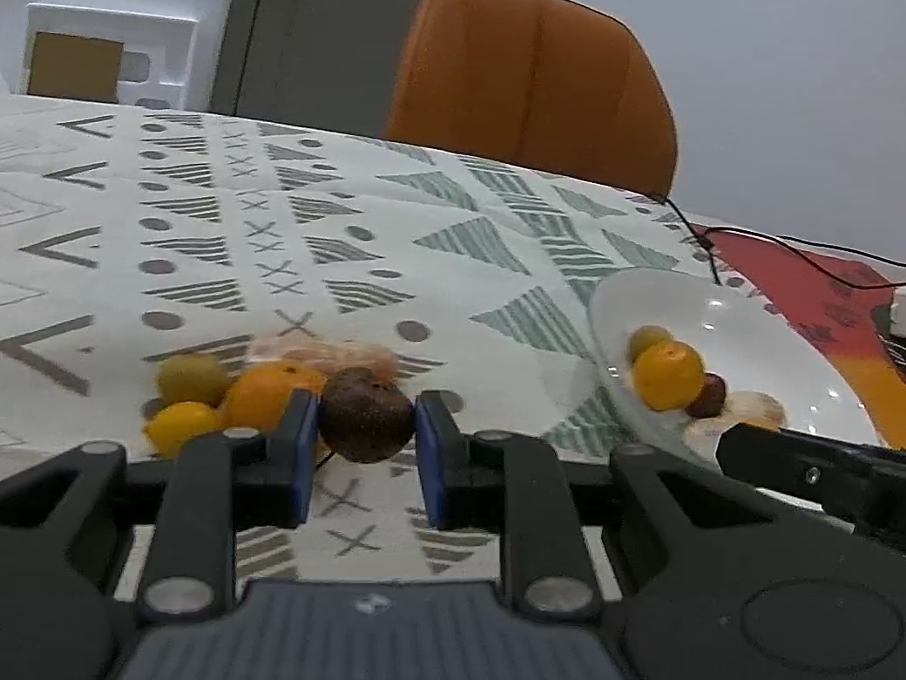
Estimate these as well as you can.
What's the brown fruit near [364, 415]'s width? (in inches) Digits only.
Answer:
0.9
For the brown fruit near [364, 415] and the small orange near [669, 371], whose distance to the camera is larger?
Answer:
small orange
